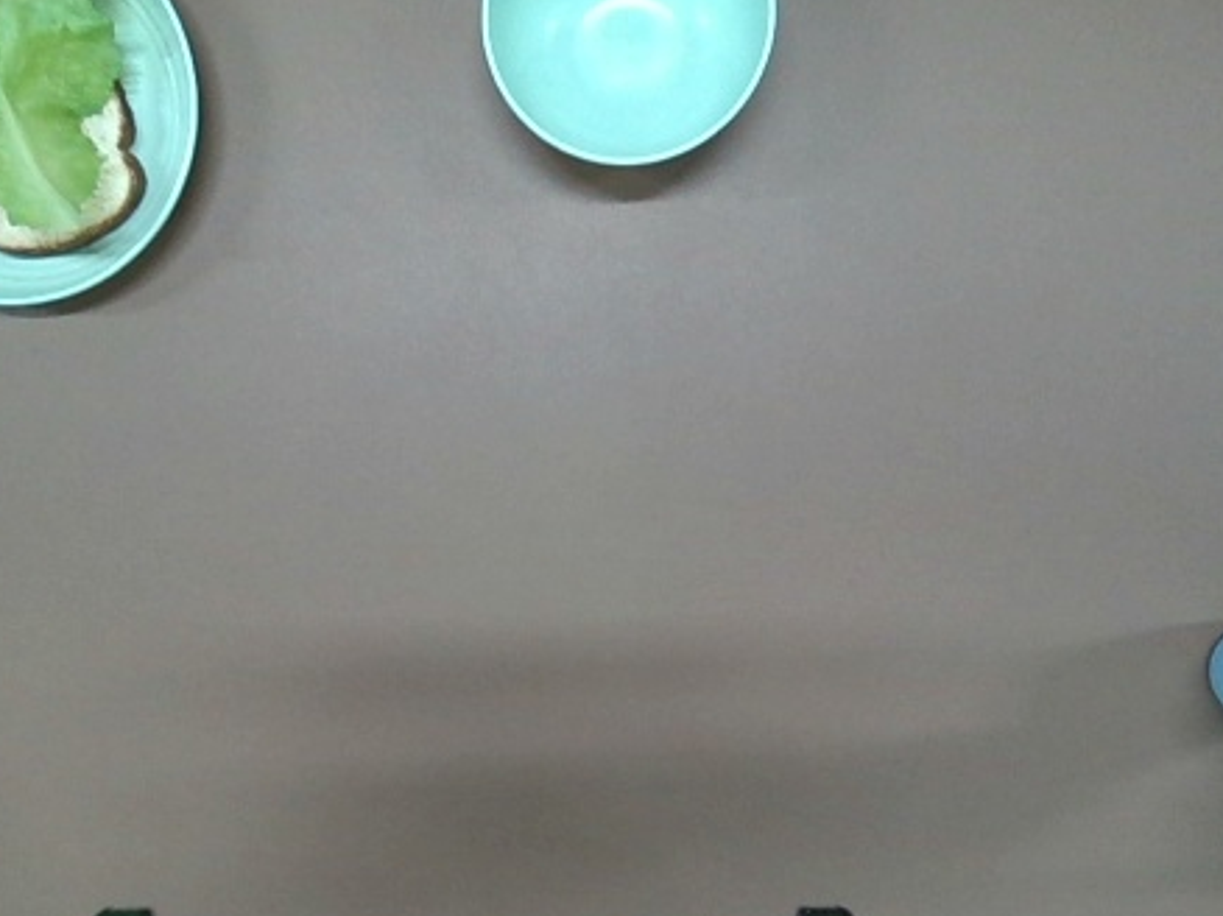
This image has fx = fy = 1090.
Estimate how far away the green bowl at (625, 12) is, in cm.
50.7
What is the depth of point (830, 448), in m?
0.564
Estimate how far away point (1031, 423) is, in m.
0.559
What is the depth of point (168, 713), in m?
0.592
